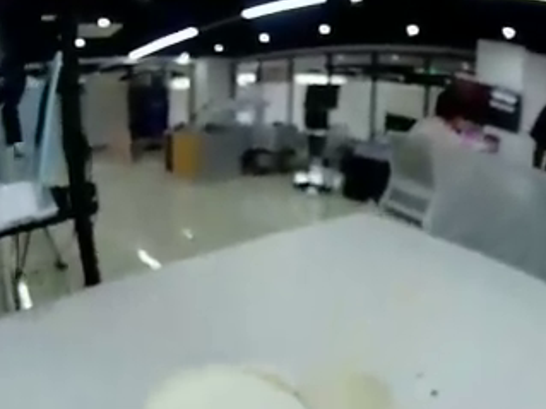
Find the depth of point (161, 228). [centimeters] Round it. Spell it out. Three hundred twenty-one centimetres
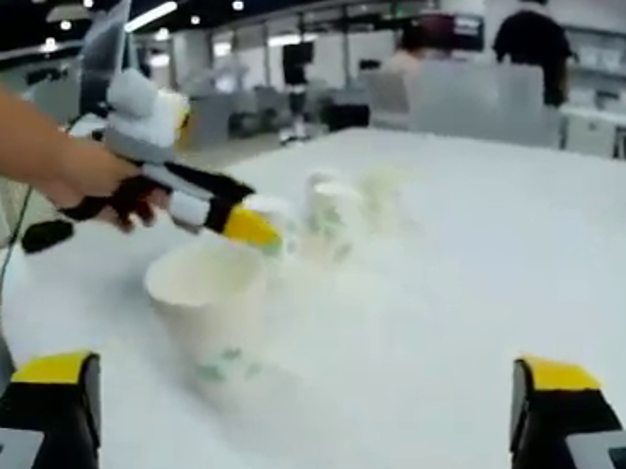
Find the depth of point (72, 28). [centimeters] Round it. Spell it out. Four hundred twenty centimetres
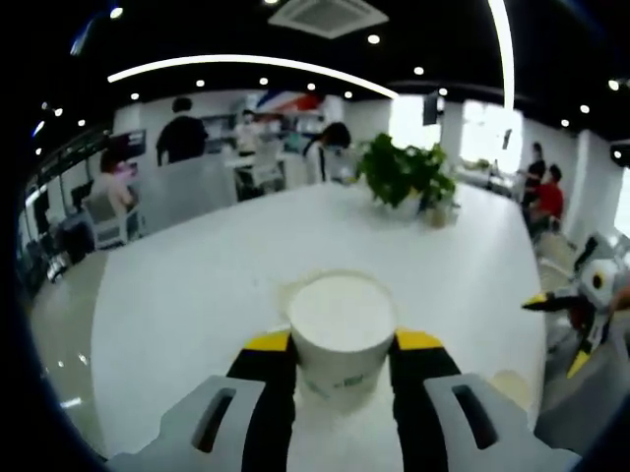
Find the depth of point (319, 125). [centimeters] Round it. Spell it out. Five hundred eighteen centimetres
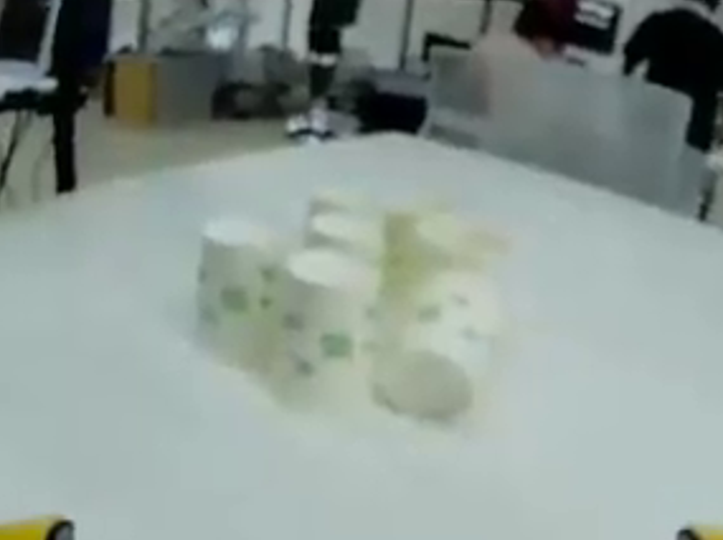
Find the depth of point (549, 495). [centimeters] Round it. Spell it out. Twenty-six centimetres
